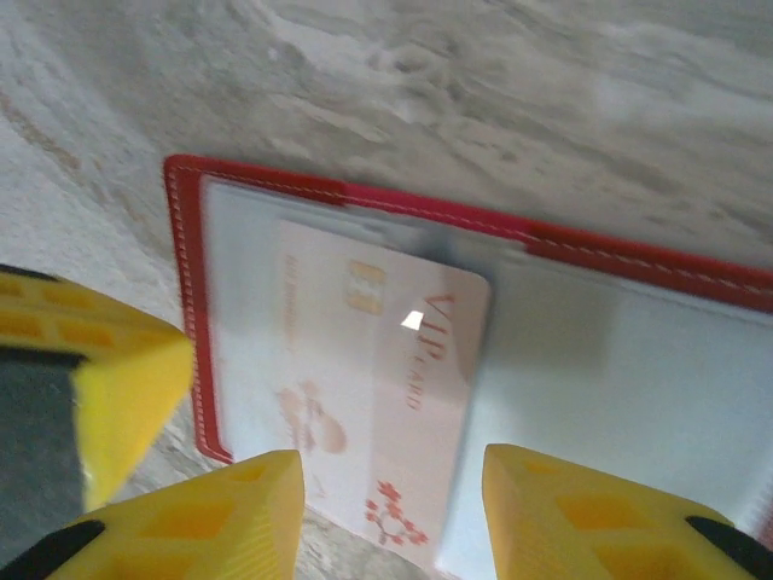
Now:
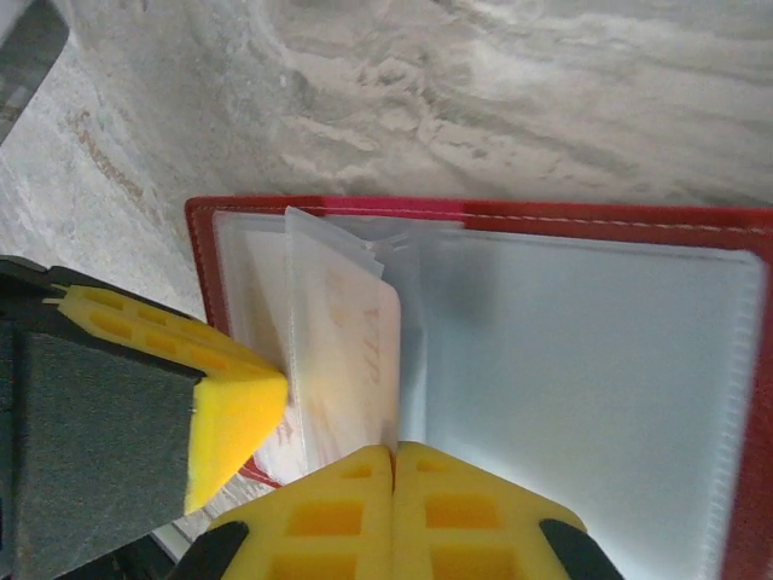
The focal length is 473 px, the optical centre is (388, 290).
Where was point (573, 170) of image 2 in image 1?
[610, 183]
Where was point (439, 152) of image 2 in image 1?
[461, 151]
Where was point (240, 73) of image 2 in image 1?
[216, 38]
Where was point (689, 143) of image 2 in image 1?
[735, 166]
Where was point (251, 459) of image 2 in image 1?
[223, 453]
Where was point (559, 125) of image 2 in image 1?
[600, 135]
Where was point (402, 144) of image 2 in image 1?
[419, 138]
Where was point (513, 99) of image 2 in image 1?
[552, 104]
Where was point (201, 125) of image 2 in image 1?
[161, 93]
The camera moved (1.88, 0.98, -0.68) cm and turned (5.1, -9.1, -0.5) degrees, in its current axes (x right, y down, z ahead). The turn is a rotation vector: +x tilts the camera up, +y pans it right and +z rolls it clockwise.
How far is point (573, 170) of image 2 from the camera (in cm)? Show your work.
Same point in image 1: (610, 183)
Lens distortion: small
With the camera's turn undone = (610, 183) rotated by (-5.1, 9.1, 0.5) degrees = (706, 221)
Parallax in x = 706 - 573 = 133 px
Pixels from centre = 706 - 388 = 318 px
Depth = (focal length * move right - pixels from centre * move ahead) / parallax = (473 * 1.88 - 318 * (-0.68)) / 133 = (889.24 - (-216.24)) / 133 = 1105.48 / 133 = 8.3 cm
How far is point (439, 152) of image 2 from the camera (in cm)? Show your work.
Same point in image 1: (461, 151)
Lens distortion: small
With the camera's turn undone = (461, 151) rotated by (-5.1, 9.1, 0.5) degrees = (539, 192)
Parallax in x = 539 - 439 = 100 px
Pixels from centre = 539 - 388 = 151 px
Depth = (focal length * move right - pixels from centre * move ahead) / parallax = (473 * 1.88 - 151 * (-0.68)) / 100 = (889.24 - (-102.68)) / 100 = 991.92 / 100 = 9.9 cm
